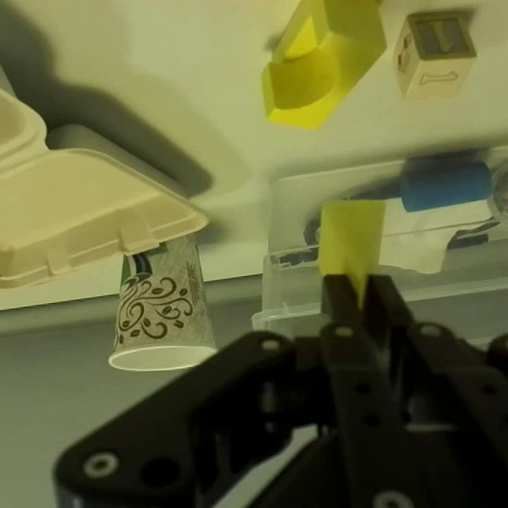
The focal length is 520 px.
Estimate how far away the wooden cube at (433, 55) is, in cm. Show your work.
True size ~ 4.1 cm
Edges: (395, 58), (475, 52)
Apparent size = sqrt((475 - 395)**2 + (58 - 52)**2) = 80 px
Distance from the camera = focal length * true size / apparent size = 520 * 4.1 / 80 = 26.6 cm
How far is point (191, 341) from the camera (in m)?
0.40
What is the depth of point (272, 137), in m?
0.35
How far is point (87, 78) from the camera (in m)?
0.28
